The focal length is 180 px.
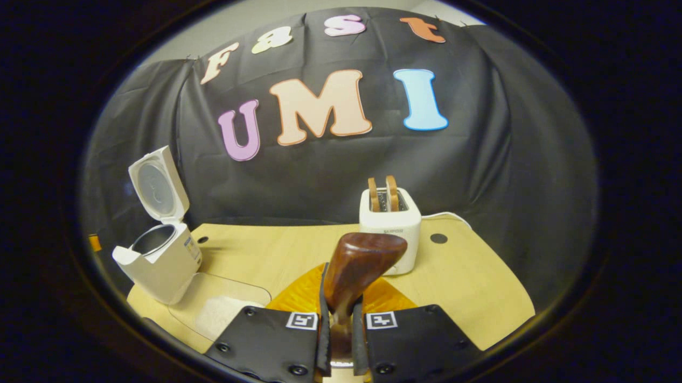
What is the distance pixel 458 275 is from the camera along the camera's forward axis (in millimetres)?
292

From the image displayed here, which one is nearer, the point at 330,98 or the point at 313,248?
the point at 313,248

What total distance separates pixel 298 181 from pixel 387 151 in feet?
1.18

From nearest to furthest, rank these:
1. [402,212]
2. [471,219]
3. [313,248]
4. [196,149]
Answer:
[402,212], [313,248], [471,219], [196,149]

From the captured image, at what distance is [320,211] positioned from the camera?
694mm

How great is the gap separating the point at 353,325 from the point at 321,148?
618 millimetres

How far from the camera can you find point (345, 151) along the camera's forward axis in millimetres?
614

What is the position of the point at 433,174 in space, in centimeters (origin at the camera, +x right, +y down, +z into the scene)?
(32.9, -7.3, 55.2)

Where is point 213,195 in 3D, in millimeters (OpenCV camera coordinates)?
(-653, 18, 707)

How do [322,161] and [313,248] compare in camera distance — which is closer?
[313,248]

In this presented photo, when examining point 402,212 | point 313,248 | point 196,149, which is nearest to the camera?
point 402,212

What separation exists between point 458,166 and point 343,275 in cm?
64.3

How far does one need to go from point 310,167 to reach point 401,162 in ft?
1.10

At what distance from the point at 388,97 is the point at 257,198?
0.71m

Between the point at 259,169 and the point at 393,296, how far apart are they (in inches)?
27.77

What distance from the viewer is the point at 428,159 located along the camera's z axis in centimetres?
54.9

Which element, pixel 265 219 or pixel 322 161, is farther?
pixel 265 219

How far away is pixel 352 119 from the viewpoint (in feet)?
1.89

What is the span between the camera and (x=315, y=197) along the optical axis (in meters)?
0.68

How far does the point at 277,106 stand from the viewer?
56.9 cm

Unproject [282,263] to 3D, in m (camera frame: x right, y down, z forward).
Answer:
(-0.162, 0.223, 0.418)

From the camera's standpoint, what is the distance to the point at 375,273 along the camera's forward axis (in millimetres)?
69

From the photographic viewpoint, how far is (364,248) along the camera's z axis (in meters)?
0.07
